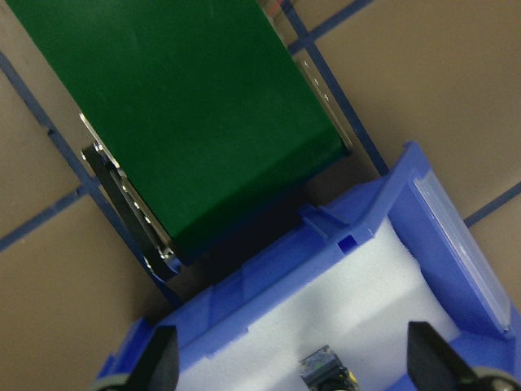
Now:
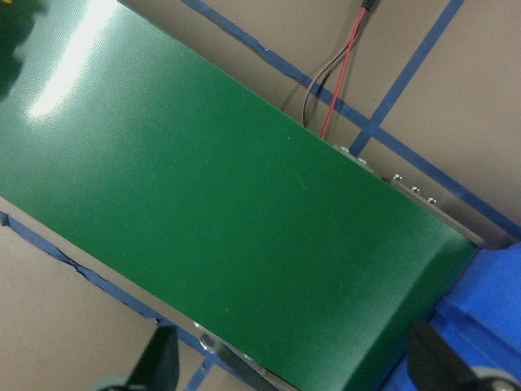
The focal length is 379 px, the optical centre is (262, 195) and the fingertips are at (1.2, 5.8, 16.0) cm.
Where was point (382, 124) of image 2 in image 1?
[317, 41]
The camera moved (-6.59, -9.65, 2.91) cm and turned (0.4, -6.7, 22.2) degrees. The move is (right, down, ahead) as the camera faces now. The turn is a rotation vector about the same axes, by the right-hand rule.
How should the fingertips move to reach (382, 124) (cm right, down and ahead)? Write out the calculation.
Same point in image 1: (317, 41)
Lens distortion: small
With the camera's turn undone = (317, 41) rotated by (-0.4, 6.7, -22.2) degrees = (299, 24)
Disparity in y = 24 - 124 = -100 px
Pixels from centre = 24 - 195 = -171 px
Depth = (focal length · move down - pixels from centre · move ahead) / disparity = (379 · (-9.65) - (-171) · 2.91) / (-100) = (-3657.35 - (-497.61)) / (-100) = -3159.74 / (-100) = 31.6 cm
Right of the camera = (x - centre x) · depth / focal length = (382 - 262) · 31.6 / 379 = 10.0 cm
Down from the camera = (y - centre y) · depth / focal length = (124 - 195) · 31.6 / 379 = -5.9 cm
Offset = (right, down, depth) - fingertips = (10.0, -5.9, 31.6) - (1.2, 5.8, 16.0) = (8.8, -11.7, 15.6) cm
Would the fingertips close on that exact spot? no
